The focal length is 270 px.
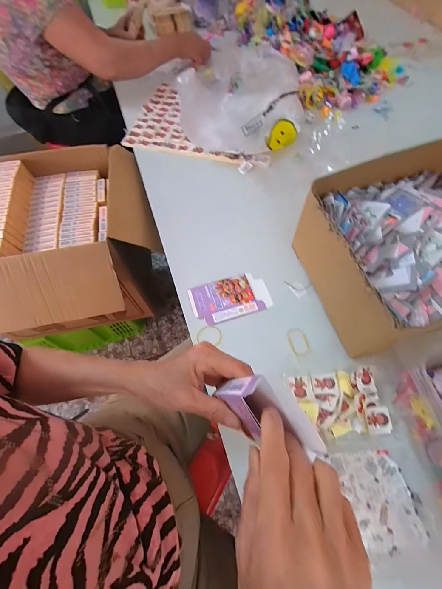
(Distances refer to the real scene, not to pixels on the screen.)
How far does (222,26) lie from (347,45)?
45.6cm

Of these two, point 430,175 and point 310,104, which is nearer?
point 430,175

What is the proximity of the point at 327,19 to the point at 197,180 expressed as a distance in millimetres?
700

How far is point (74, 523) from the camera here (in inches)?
9.32

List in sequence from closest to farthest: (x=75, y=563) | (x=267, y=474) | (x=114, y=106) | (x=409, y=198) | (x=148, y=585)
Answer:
1. (x=267, y=474)
2. (x=75, y=563)
3. (x=148, y=585)
4. (x=409, y=198)
5. (x=114, y=106)

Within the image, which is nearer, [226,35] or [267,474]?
[267,474]

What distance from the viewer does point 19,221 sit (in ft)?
2.332

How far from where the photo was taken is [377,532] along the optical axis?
325mm

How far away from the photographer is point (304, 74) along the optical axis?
736 mm

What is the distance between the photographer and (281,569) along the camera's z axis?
0.462ft

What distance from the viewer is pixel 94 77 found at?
78.0 cm

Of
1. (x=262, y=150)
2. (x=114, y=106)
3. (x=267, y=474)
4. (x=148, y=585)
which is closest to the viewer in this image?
(x=267, y=474)

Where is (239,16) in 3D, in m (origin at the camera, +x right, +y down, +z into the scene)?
(0.063, -0.972, 0.933)

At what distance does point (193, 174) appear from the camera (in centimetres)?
72.0

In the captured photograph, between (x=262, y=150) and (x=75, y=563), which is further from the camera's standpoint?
(x=262, y=150)

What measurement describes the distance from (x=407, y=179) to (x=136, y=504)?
2.149 feet

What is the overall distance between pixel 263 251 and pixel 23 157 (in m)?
0.730

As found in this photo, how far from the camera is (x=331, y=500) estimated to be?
0.170 m

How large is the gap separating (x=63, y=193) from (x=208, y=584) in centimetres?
93.0

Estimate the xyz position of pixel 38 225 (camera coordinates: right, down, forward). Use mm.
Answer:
(-492, -186, 719)

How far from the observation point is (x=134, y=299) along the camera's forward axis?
0.953 meters

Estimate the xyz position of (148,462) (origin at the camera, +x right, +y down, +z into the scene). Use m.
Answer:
(-0.096, 0.223, 0.354)
